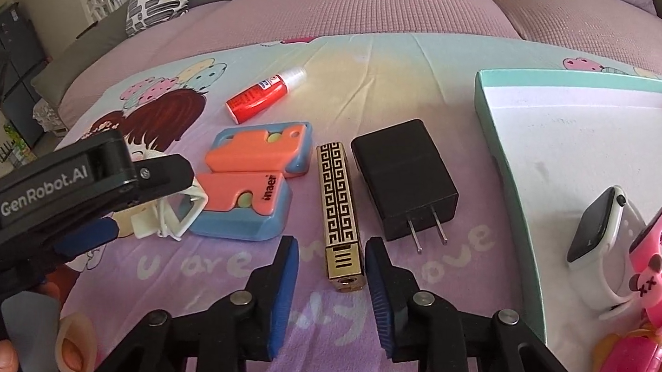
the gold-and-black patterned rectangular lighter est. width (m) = 0.015
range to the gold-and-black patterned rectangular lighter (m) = 0.118
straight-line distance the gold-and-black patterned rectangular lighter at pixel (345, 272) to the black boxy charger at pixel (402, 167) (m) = 0.056
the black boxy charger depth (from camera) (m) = 0.134
